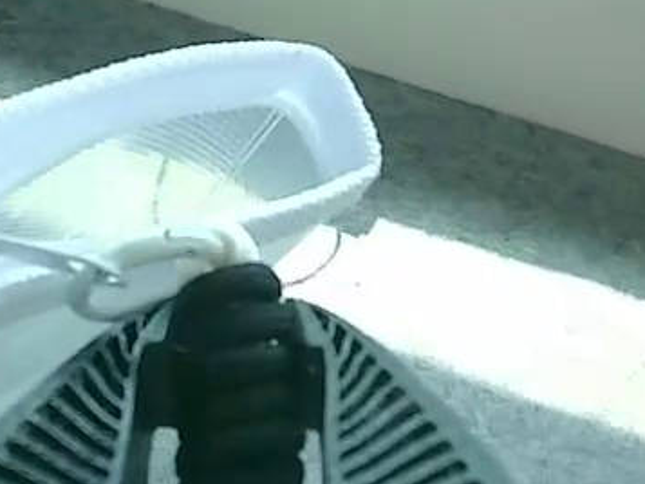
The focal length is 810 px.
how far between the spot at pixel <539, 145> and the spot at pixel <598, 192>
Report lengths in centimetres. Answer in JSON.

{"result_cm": 4.5}

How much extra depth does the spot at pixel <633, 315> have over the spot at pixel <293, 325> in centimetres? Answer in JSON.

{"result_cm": 30.7}

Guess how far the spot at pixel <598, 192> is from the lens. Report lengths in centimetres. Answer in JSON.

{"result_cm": 49.3}

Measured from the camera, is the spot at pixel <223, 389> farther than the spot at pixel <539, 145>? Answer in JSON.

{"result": false}

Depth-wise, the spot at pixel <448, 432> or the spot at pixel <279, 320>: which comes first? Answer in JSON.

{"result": "spot at pixel <448, 432>"}

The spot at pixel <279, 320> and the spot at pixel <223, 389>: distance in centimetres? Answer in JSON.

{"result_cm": 1.4}

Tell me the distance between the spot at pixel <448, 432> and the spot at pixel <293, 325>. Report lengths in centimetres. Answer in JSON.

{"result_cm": 3.2}

